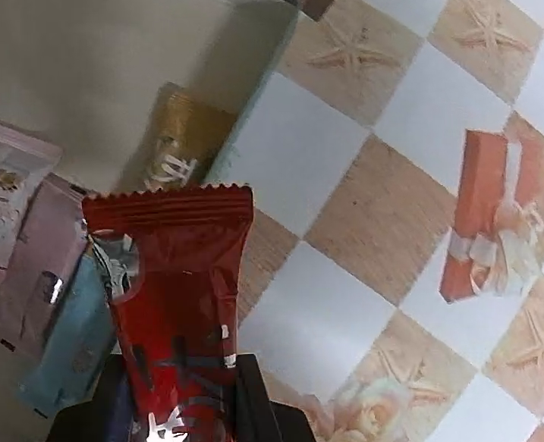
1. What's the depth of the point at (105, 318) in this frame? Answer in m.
0.223 m.
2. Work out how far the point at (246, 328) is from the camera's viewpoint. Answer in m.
0.239 m.
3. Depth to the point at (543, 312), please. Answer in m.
0.241 m.
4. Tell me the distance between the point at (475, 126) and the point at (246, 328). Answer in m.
0.169 m.
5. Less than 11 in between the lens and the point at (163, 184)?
Yes.
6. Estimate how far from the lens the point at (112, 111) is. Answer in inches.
9.3 in.
